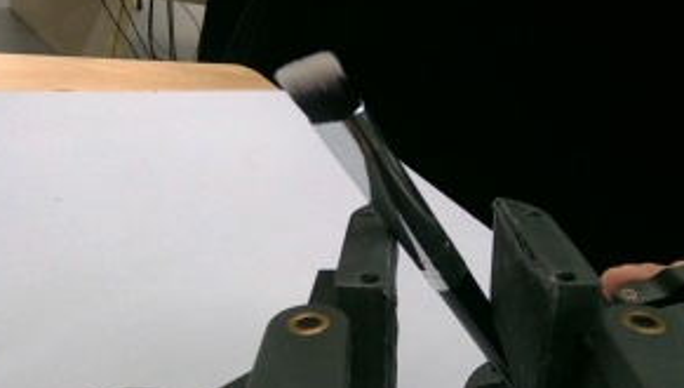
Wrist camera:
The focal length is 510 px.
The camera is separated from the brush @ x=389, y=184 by 8.0cm.
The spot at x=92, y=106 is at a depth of 40.4cm.
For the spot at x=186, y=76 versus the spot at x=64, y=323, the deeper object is the spot at x=186, y=76.
